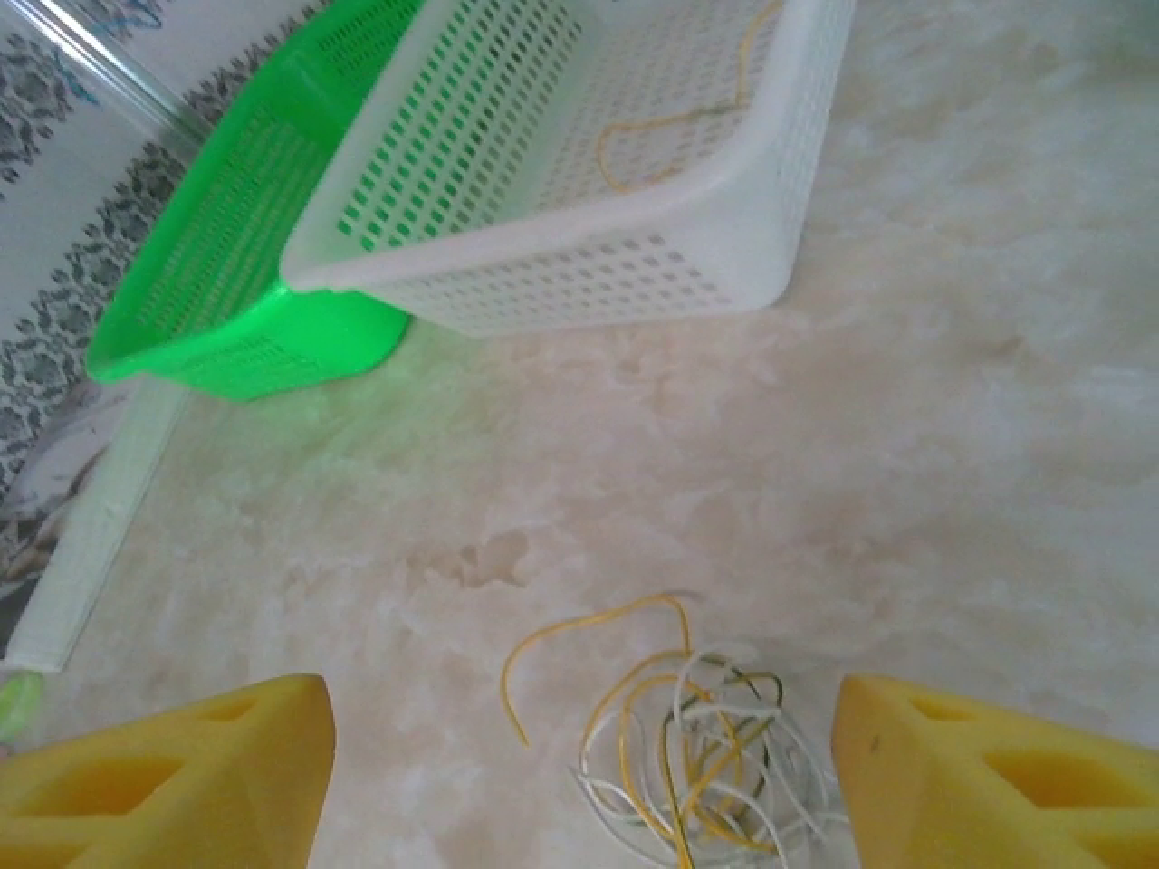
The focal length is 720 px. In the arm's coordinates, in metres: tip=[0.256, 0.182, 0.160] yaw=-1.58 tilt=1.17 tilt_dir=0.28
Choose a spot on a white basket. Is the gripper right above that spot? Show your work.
White basket: at (464, 207)
Spot straight below the gripper: (878, 836)
Error right in the picture ≈ -0.146 m
Error up in the picture ≈ 0.335 m
Picture right, in the arm's axes = (cos(yaw), sin(yaw)) = (cos(-1.58), sin(-1.58)) = (-0.009, -1.000)
Picture up, in the arm's axes = (-sin(yaw), cos(yaw)) = (1.000, -0.009)
Move = error right * picture right + error up * picture up = -0.146 * (-0.009, -1.000) + 0.335 * (1.000, -0.009) = (0.336, 0.143) m
New position = tip + move = (0.256, 0.182) + (0.336, 0.143) = (0.592, 0.325) m
Length of the move = sqrt(0.336^2 + 0.143^2) = 0.365 m
Lined up (within 0.02 m)? 0.365 >= 0.02, so no
